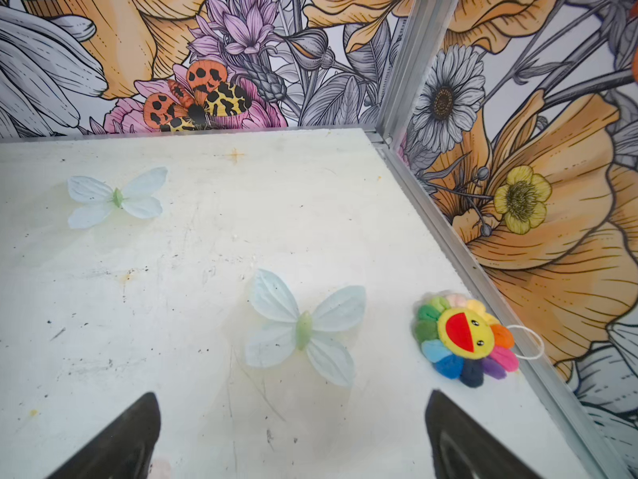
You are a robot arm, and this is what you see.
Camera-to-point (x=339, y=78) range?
0.422 m.

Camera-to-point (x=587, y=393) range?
0.256 m.

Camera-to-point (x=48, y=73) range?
0.301 m.

